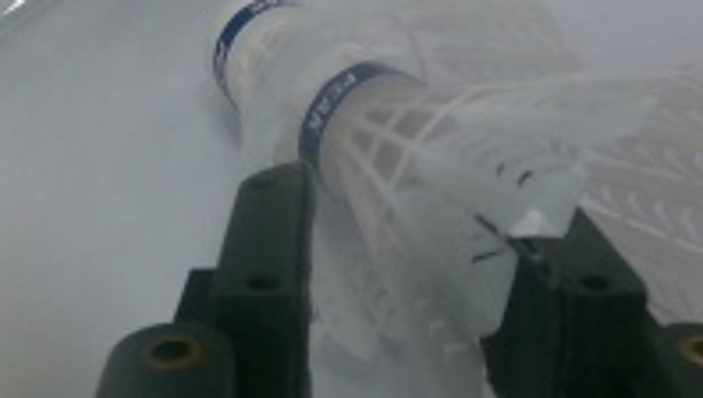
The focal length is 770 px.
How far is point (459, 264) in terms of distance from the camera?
0.303ft

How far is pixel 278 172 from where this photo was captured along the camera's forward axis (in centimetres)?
9.9

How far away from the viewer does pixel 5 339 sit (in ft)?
0.494

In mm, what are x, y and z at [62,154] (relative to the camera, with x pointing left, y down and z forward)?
(67, -10, 176)

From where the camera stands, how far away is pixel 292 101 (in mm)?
125

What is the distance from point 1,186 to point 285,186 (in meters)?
0.106

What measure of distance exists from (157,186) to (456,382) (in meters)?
0.091

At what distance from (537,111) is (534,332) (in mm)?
32

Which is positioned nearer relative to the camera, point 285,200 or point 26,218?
point 285,200

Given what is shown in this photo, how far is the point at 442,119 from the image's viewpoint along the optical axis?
101 mm

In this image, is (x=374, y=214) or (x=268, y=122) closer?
(x=374, y=214)

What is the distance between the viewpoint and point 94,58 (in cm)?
19.3

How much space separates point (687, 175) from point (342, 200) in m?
0.062

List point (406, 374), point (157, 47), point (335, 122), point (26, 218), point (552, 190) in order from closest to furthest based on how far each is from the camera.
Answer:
point (552, 190), point (335, 122), point (406, 374), point (26, 218), point (157, 47)

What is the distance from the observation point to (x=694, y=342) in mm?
71

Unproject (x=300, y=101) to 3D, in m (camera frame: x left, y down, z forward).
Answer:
(0.008, -0.016, 0.122)

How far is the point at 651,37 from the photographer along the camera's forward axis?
171mm

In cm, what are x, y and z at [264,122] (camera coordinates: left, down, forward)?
(1.5, -1.3, 13.5)

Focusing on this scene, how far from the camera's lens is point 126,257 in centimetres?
15.8

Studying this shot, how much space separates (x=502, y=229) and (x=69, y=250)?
0.106 meters

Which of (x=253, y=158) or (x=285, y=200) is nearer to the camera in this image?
(x=285, y=200)

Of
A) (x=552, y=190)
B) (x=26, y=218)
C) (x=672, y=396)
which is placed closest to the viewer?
(x=672, y=396)
